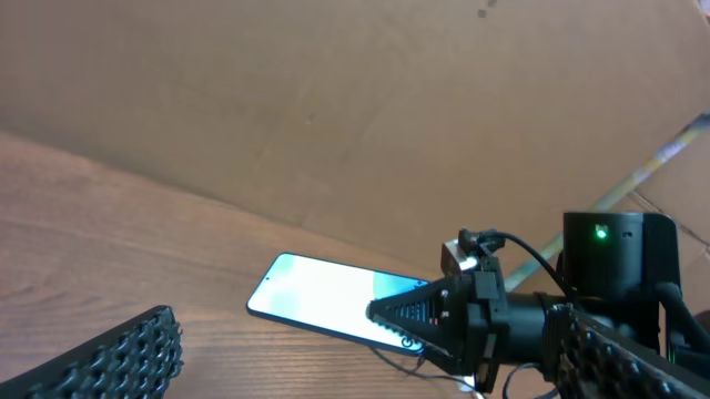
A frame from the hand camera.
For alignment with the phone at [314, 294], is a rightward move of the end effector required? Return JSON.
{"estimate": false}
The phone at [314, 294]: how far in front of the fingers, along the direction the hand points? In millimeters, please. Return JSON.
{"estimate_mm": 183}
